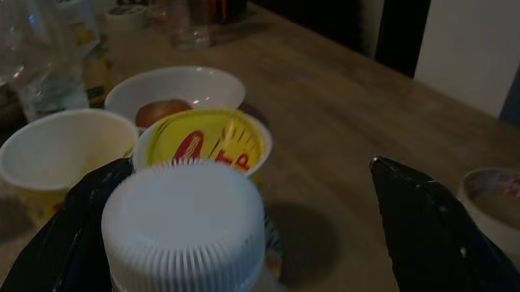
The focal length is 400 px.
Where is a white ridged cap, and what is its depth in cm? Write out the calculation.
Pixel: (184, 235)
Edge pixels: (106, 249), (263, 228)
Size in pixels = sqrt((263 - 106)^2 + (249 - 228)^2) = 158 px
True size ≈ 2.8 cm
Distance from the camera = focal length * true size / size in pixels = 400 * 2.8 / 158 = 7.1 cm
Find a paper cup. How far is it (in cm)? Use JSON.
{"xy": [46, 157], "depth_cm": 29.2}
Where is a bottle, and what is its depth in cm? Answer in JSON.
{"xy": [40, 63], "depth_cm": 34.8}
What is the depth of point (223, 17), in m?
0.805
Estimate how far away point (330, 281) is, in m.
0.293
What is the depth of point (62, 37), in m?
0.356
